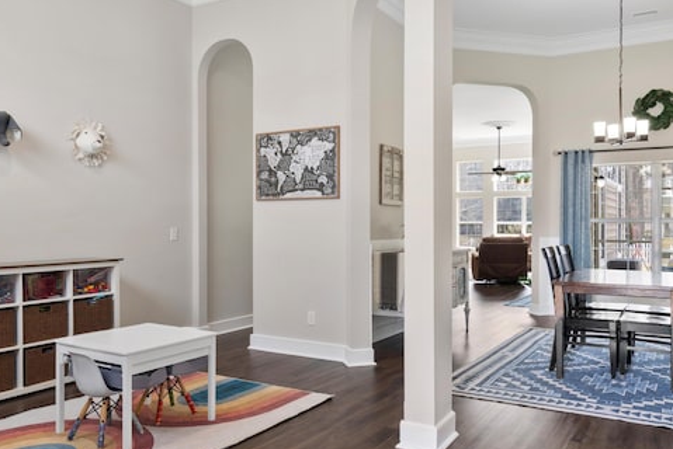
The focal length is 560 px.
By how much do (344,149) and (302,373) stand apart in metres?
1.84

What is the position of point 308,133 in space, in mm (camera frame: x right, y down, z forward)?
(-240, -784, 4913)

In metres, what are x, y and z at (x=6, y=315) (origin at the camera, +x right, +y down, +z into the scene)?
(-2.14, 0.59, 3.78)

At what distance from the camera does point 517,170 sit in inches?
527

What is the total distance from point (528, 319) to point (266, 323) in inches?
131

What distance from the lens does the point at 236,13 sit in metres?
5.34

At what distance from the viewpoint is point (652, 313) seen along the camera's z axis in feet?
14.4

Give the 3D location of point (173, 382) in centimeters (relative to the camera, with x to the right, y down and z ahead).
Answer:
(-102, 99, 359)

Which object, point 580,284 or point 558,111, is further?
point 558,111

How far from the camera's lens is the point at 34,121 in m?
4.27

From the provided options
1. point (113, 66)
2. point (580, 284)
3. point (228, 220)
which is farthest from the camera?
point (228, 220)

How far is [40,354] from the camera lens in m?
3.96

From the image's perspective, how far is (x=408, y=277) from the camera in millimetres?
3013

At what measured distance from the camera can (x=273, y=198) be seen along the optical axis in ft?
16.8

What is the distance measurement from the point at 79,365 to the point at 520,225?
39.2ft

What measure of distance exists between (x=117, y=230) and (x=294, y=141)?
168 centimetres

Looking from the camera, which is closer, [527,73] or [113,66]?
[113,66]

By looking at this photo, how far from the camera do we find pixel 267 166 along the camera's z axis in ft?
17.0

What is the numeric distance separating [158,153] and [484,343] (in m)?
3.56

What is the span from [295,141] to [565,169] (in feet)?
11.9

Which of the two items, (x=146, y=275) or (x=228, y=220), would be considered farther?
(x=228, y=220)

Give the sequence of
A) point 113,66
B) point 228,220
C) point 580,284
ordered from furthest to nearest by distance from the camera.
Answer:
1. point 228,220
2. point 113,66
3. point 580,284

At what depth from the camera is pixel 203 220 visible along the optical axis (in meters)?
5.61
